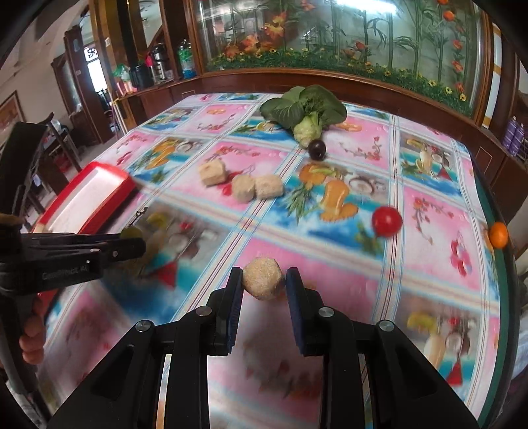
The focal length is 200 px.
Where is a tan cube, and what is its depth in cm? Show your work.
Pixel: (263, 278)
Edges: (263, 256), (263, 300)
Span in the image = 300 - 256 = 44 px
Actual span ≈ 2.6 cm
Depth = focal length · actual span / span in the image = 200 · 2.6 / 44 = 11.8 cm
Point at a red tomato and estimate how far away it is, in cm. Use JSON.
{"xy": [387, 221], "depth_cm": 15.8}
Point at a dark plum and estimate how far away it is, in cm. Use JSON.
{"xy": [317, 149], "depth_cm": 24.3}
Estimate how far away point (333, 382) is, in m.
0.039
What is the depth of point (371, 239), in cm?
17.3
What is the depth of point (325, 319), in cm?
6.8
